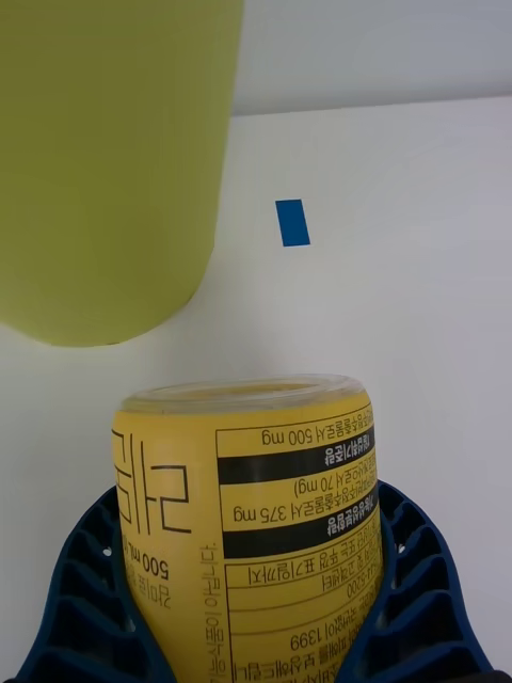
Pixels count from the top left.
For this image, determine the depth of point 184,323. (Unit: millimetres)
262
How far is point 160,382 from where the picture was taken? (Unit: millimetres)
249
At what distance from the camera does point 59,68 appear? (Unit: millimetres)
91
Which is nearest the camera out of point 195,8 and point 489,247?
point 195,8
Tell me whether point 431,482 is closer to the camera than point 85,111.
no
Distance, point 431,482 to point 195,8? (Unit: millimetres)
245
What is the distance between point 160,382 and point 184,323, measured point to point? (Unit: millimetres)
40
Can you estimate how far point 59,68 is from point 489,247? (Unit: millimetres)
298
